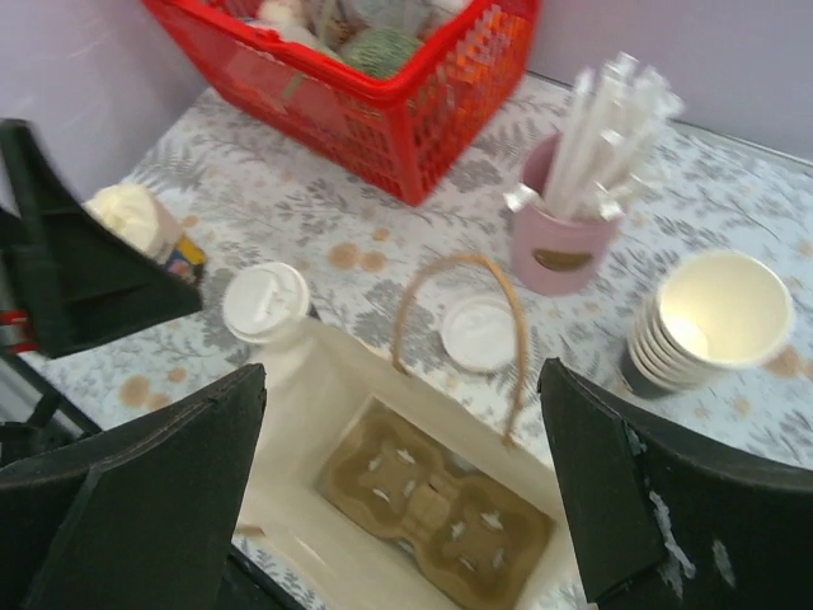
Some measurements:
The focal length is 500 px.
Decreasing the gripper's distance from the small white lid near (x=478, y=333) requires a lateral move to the right.
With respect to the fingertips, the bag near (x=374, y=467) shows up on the left side of the frame.
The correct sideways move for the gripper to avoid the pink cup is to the left.
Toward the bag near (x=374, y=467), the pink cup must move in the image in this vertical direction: down.
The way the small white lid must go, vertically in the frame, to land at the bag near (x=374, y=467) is down.
